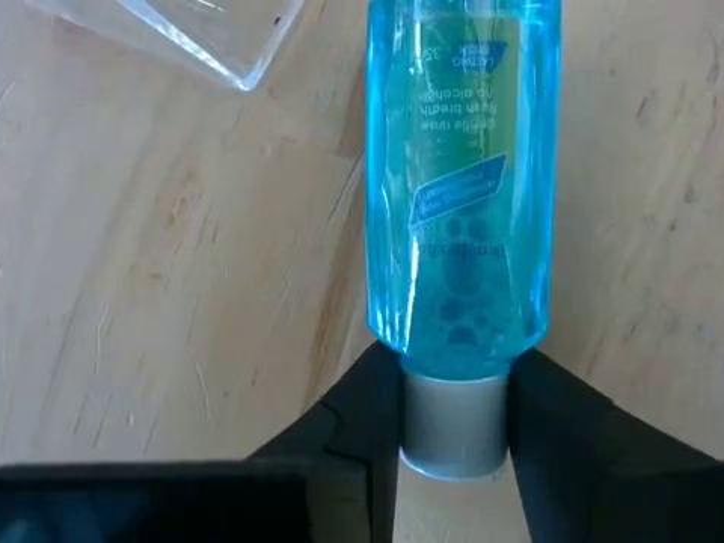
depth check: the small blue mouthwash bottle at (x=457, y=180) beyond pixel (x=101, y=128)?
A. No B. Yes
A
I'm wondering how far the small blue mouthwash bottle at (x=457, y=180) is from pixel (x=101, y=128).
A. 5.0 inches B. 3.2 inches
B
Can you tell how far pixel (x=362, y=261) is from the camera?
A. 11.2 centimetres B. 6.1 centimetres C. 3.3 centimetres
A
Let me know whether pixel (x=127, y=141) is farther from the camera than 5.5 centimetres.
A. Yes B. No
A
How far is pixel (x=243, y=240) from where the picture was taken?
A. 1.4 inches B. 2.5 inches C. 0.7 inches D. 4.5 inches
D
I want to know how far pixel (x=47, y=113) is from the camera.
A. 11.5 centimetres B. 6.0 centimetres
A
